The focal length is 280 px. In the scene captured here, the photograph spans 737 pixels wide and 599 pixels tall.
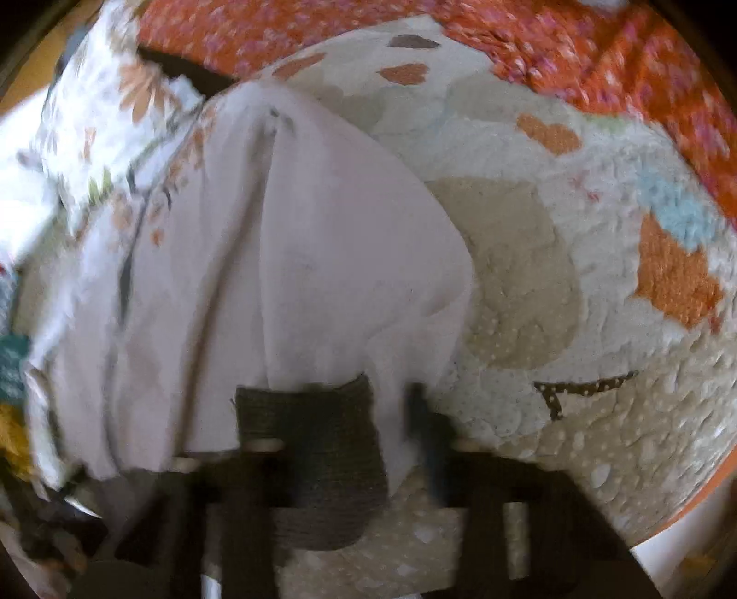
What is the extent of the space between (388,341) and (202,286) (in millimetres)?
135

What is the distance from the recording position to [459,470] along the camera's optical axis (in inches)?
2.69

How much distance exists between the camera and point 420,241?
138 mm

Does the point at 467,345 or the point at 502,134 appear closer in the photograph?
the point at 467,345

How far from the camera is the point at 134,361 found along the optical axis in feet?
0.56

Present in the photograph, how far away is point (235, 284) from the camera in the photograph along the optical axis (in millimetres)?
173

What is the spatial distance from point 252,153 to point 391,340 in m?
0.19

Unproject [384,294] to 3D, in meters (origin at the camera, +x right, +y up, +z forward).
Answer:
(0.010, 0.011, 0.135)

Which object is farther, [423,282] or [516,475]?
[423,282]

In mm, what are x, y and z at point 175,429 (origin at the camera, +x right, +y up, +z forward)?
(-125, -75, 146)

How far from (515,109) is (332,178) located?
0.638ft

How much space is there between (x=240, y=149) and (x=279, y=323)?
0.544ft

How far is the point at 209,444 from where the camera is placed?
0.480 ft

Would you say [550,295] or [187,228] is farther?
[187,228]

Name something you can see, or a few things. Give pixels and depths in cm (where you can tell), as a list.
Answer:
- sweater (276, 276): 14.9 cm
- grey cuff (313, 460)

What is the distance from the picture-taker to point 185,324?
0.17 meters

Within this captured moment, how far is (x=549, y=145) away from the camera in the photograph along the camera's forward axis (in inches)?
6.29

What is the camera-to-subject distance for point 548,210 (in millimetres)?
145
